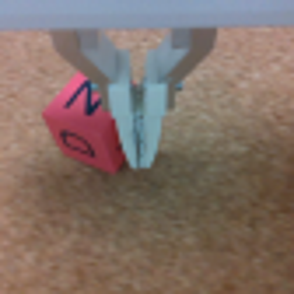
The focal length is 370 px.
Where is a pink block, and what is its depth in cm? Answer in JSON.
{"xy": [78, 124], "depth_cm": 16.6}
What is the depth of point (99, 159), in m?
0.183
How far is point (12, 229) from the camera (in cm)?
18.0
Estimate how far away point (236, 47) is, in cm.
24.1
